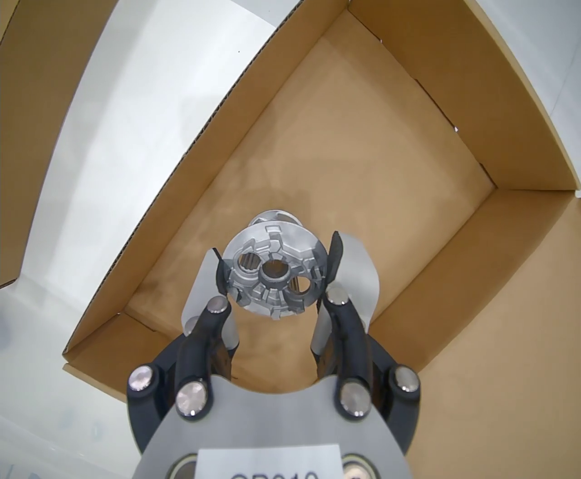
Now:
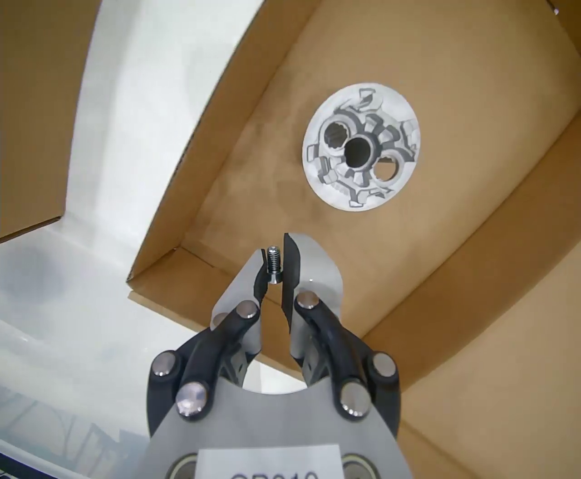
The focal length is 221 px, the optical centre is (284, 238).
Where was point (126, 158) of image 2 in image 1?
[81, 231]
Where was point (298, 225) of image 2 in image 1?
hidden
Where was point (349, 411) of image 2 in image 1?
on the gripper
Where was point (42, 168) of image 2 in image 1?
[2, 243]
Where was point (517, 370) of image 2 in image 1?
[424, 436]
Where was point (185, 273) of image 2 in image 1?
[122, 341]
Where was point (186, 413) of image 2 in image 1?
on the gripper
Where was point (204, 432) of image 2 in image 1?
on the gripper
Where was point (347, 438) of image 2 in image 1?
on the gripper
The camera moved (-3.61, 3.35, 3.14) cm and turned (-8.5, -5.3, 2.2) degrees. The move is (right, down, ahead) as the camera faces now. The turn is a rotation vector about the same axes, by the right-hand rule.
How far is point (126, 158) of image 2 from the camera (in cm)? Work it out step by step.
Match in image 1: (81, 231)
Lens distortion: too large to triangulate
Estimated depth ~ 16.4 cm
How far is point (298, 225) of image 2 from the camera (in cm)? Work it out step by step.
Match in image 1: hidden, so can't triangulate
Estimated depth ~ 18.2 cm
